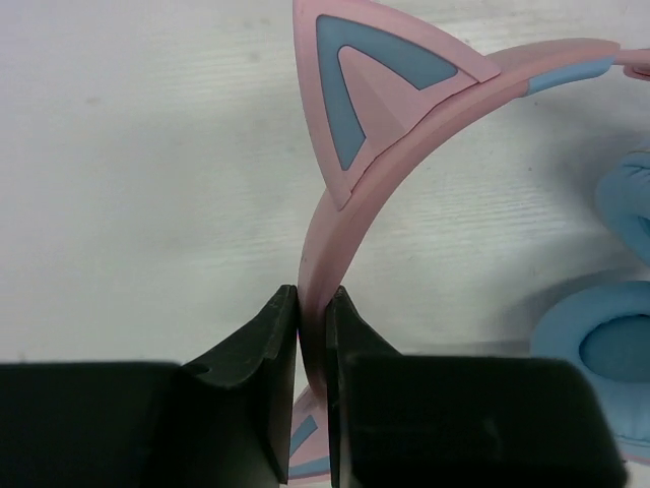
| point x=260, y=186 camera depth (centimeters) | 20.2 |
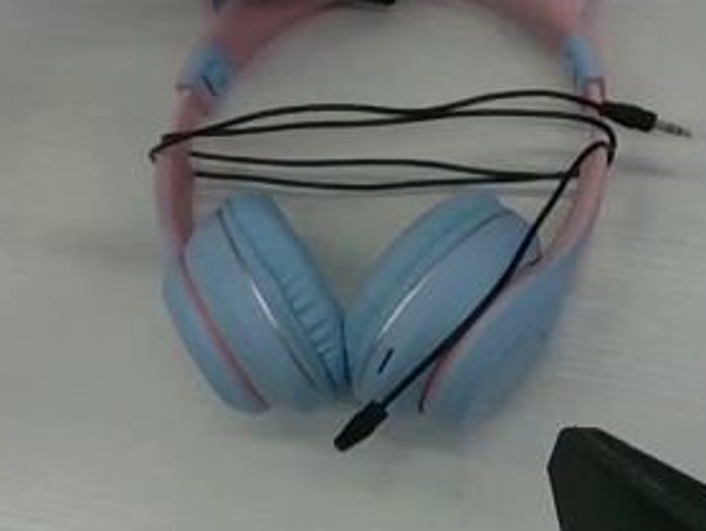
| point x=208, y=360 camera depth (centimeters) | 34.8 |
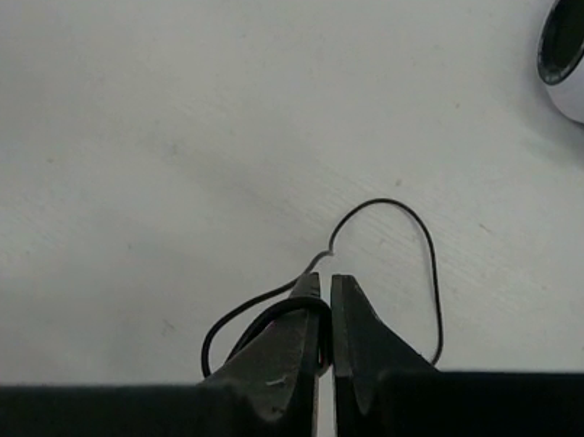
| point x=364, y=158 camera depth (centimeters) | 36.0 |
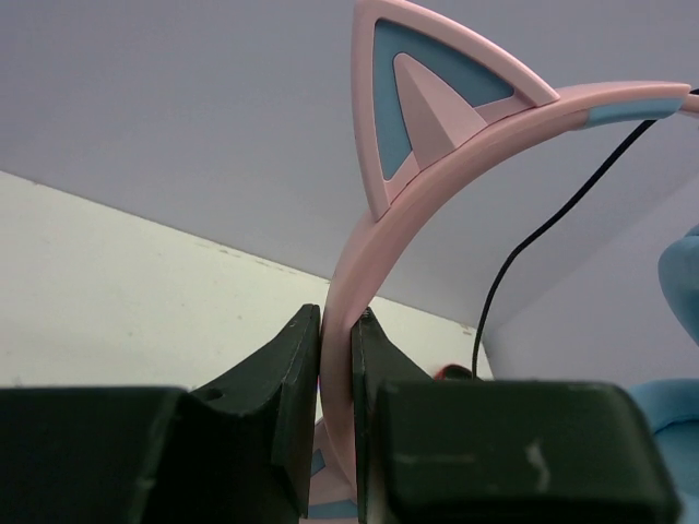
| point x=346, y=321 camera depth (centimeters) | 12.7 |
